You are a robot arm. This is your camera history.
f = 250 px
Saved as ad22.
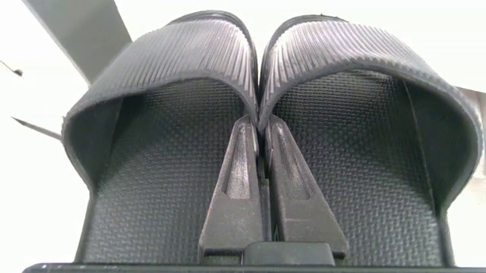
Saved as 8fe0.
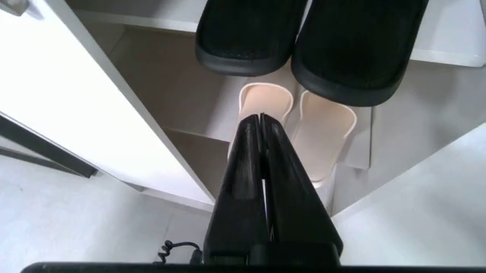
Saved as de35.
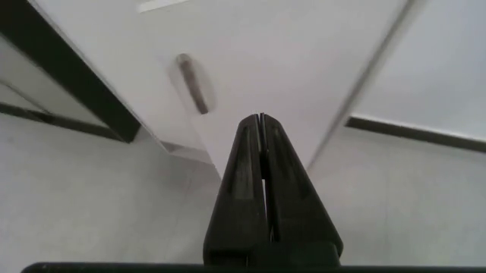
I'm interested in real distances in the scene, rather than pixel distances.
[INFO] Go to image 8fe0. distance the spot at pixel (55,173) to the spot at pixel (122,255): 38.7 centimeters
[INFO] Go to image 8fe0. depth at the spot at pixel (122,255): 68.2 centimeters
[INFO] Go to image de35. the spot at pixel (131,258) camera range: 84.4 centimeters
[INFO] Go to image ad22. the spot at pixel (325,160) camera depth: 13.0 centimeters
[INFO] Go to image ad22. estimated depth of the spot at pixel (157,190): 12.6 centimeters
